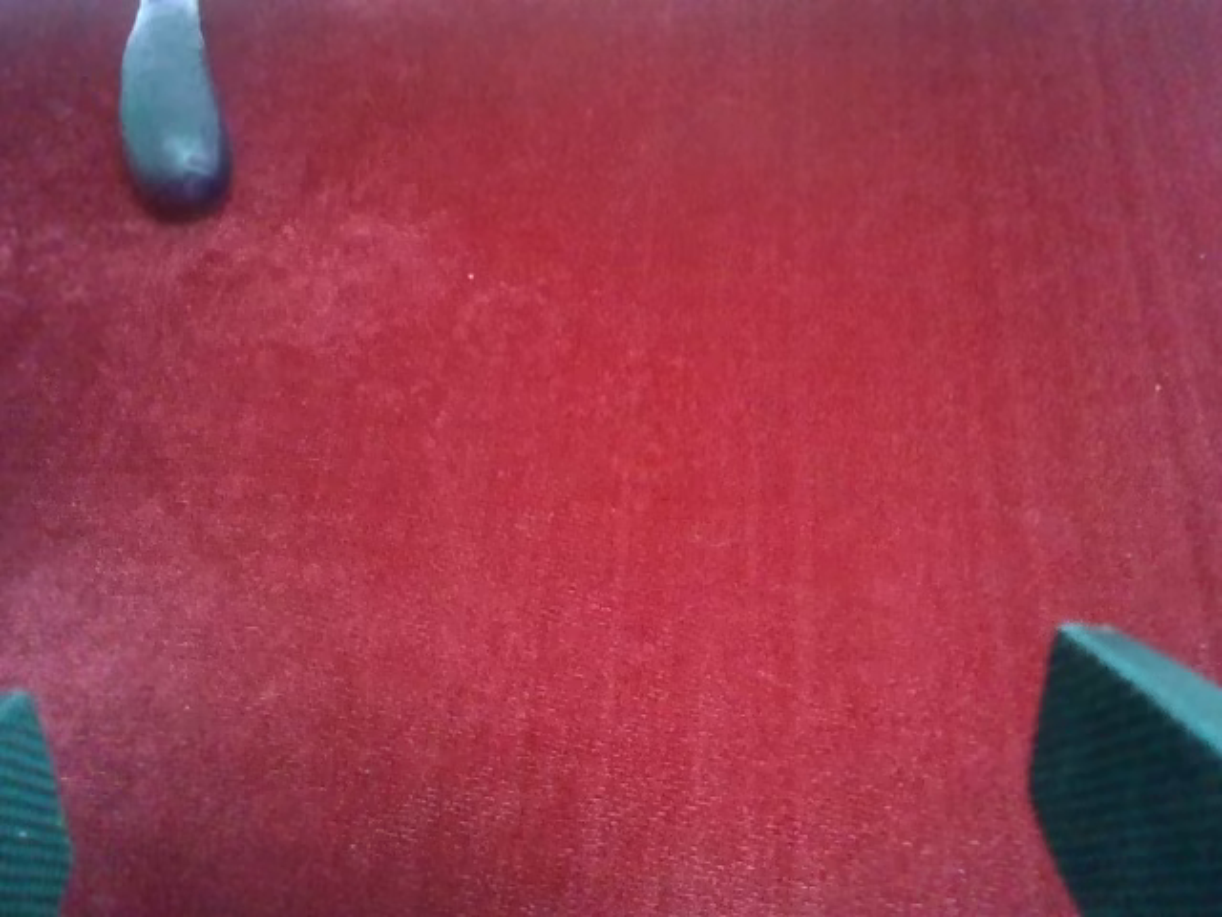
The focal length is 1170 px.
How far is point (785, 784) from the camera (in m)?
0.364
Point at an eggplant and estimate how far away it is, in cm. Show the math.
Pixel: (174, 115)
Endpoints: (119, 114), (219, 97)
Size in pixels = sqrt((219 - 119)^2 + (114 - 97)^2) = 101 px
Real size: about 4.2 cm
Distance from the camera = focal length * real size / size in pixels = 1170 * 4.2 / 101 = 48.7 cm
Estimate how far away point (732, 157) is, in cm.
51.4
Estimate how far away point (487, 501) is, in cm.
42.7
